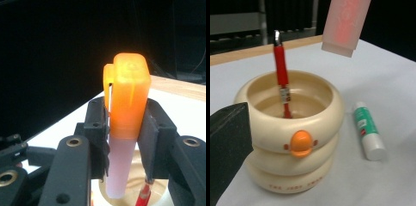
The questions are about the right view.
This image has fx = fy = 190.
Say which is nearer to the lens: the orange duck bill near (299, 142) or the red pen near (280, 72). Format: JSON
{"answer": "orange duck bill"}
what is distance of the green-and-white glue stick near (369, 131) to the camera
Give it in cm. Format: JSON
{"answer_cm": 24.8}
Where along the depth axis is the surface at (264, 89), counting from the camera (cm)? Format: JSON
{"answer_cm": 20.5}
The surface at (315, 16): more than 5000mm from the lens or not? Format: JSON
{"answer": false}
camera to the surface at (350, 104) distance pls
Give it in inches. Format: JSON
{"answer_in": 13.1}
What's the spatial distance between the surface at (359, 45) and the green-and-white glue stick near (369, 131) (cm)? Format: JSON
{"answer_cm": 41.5}
